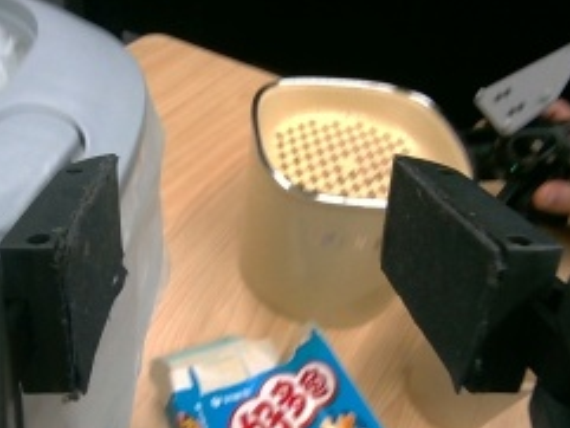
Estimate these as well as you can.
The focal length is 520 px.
[request] Need to know the nearer one: the spot at pixel (x=320, y=121) or the spot at pixel (x=202, y=391). Tell me briefly.
[reply] It's the spot at pixel (x=202, y=391).
[request] Need to know the nearer one: the spot at pixel (x=322, y=315) or the snack box at (x=285, y=422). Tell me briefly.
[reply] It's the snack box at (x=285, y=422).
[request] Need to know the nearer one: the spot at pixel (x=320, y=244) or the spot at pixel (x=218, y=270). Tell me briefly.
[reply] It's the spot at pixel (x=320, y=244).
[request] For this image, determine the depth of the spot at pixel (x=195, y=325). Roughly is fine. Tell me briefly.
[reply] It's roughly 373 millimetres from the lens.
